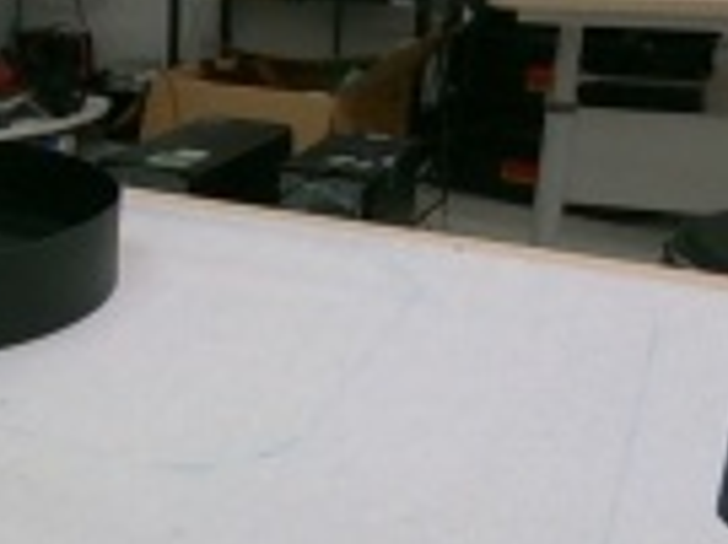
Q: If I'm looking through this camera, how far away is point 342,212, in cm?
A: 182.7 centimetres.
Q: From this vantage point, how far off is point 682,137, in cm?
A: 180.6 centimetres.
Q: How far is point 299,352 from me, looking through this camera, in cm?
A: 33.8 centimetres.
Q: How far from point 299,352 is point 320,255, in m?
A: 0.091 metres.
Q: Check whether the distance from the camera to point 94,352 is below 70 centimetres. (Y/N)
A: Y.
